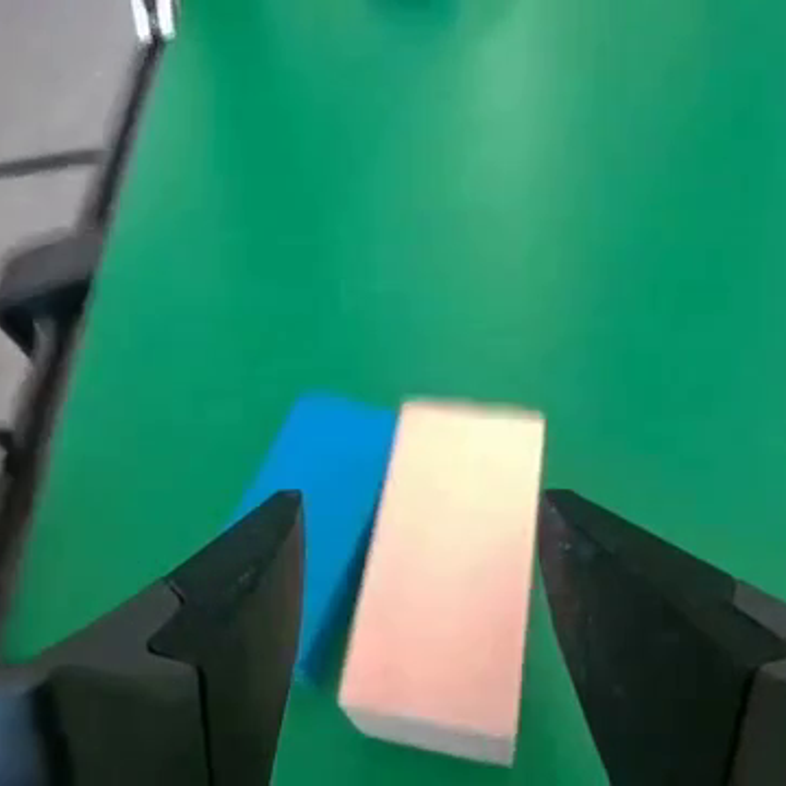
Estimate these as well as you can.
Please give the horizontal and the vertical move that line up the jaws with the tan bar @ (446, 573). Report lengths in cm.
right: 0.6 cm / down: 1.6 cm

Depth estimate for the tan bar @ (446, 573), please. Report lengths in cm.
around 12.4 cm

